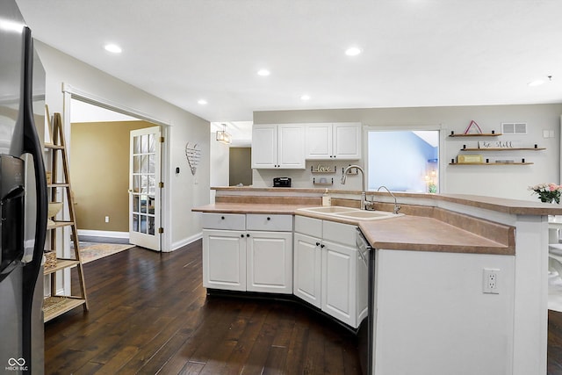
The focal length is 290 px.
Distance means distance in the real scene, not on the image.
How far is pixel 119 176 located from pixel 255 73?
3.74m

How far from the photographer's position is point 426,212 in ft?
7.14

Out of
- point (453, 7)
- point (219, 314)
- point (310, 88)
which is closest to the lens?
point (453, 7)

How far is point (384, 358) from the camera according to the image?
1302 mm

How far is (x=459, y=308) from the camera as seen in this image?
1.25 meters

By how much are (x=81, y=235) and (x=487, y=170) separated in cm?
749

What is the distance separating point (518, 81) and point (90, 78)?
500cm

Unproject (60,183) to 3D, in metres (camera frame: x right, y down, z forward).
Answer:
(-2.04, -0.04, 2.67)

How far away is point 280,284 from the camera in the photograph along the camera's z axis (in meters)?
2.63

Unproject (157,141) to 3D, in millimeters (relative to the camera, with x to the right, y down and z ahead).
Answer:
(-1967, -728, 4605)

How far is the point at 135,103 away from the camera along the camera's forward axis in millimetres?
3756

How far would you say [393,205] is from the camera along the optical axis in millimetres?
2445

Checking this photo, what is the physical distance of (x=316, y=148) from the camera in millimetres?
4902

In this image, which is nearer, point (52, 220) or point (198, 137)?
point (52, 220)

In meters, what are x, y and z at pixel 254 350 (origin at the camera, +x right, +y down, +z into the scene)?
(-0.18, 1.08, 1.92)

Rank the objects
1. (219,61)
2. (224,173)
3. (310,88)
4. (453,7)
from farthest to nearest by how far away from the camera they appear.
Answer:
1. (224,173)
2. (310,88)
3. (219,61)
4. (453,7)

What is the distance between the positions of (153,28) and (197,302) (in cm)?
239

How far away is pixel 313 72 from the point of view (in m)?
3.29

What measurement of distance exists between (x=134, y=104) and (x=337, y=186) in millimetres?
3367

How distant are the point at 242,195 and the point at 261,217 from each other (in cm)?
81

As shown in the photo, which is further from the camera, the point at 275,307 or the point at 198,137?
the point at 198,137

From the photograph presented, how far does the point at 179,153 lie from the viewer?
4.84 metres

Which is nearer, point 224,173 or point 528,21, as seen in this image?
point 528,21
